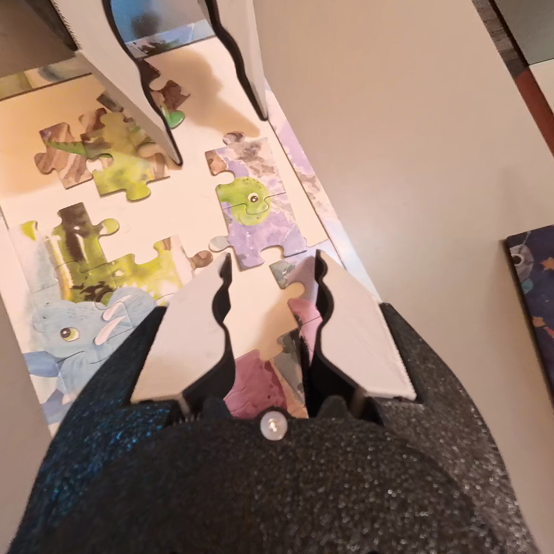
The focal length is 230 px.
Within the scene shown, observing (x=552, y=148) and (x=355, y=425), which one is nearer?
(x=355, y=425)

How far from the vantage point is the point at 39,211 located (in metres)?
0.15

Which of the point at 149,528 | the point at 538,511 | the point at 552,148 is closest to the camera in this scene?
the point at 149,528

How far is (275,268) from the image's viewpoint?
0.522 feet

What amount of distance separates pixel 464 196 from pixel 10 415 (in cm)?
33.4

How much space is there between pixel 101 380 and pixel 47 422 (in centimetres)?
12.3

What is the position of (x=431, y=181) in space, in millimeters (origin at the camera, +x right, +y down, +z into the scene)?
(119, -74, 179)

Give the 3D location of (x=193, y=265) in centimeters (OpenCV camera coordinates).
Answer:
(-5.6, -0.8, 15.5)

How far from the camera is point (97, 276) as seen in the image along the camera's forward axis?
5.86 inches

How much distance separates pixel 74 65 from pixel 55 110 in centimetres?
3.7

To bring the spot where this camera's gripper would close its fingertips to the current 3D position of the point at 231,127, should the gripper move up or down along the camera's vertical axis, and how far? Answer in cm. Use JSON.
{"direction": "up", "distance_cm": 9.5}

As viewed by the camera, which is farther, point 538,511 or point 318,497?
point 538,511

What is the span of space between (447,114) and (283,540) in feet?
0.88

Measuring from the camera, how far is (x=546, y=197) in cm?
18.5

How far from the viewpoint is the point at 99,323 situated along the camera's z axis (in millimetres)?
145

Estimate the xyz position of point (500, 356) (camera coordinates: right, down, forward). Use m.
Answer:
(0.157, 0.056, 0.163)

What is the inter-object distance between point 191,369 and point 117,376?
20 mm

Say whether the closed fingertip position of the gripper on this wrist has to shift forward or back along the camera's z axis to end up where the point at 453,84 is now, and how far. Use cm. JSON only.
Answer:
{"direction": "forward", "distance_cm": 4.1}

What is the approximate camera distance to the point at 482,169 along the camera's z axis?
7.24 inches

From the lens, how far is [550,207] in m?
0.18

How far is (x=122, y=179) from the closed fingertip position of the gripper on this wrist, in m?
0.12

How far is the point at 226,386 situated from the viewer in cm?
7.5

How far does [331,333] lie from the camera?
0.260 ft

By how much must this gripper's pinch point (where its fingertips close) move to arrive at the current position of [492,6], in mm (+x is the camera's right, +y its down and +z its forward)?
(196, -230, 58)

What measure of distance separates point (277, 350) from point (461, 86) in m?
0.26

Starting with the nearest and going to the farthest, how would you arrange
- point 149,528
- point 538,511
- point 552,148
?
point 149,528, point 538,511, point 552,148
